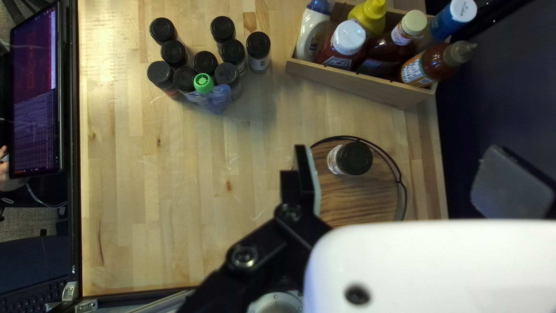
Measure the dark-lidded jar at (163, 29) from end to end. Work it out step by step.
Actual span ≈ 4.4 cm
Edges: (151, 35), (173, 25)
Span in pixels = √((173 − 151)² + (35 − 25)²) = 24 px
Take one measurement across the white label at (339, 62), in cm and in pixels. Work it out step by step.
Actual span ≈ 5.0 cm
Edges: (325, 60), (350, 65)
Span in pixels = √((350 − 325)² + (65 − 60)²) = 25 px
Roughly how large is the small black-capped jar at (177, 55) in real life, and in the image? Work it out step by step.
Actual span ≈ 5.1 cm
Edges: (163, 44), (186, 62)
Span in pixels = √((186 − 163)² + (62 − 44)²) = 29 px
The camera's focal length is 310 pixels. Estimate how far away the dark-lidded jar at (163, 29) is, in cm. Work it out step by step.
Distance from the camera = focal length × actual span ÷ span in pixels = 310 × 4.4 ÷ 24 = 56.8 cm
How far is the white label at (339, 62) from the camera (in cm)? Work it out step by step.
Distance from the camera = focal length × actual span ÷ span in pixels = 310 × 5.0 ÷ 25 = 62.0 cm
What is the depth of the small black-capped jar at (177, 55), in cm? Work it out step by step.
Distance from the camera = focal length × actual span ÷ span in pixels = 310 × 5.1 ÷ 29 = 54.5 cm
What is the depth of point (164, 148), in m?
0.639
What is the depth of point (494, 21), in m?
0.702
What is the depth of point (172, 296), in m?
0.572
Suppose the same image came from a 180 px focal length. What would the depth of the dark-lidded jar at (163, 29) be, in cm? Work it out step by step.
Distance from the camera = focal length × actual span ÷ span in pixels = 180 × 4.4 ÷ 24 = 33.0 cm
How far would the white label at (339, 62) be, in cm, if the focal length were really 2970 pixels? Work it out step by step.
Distance from the camera = focal length × actual span ÷ span in pixels = 2970 × 5.0 ÷ 25 = 594.0 cm
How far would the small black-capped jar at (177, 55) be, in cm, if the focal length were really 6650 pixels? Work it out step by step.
Distance from the camera = focal length × actual span ÷ span in pixels = 6650 × 5.1 ÷ 29 = 1169.5 cm
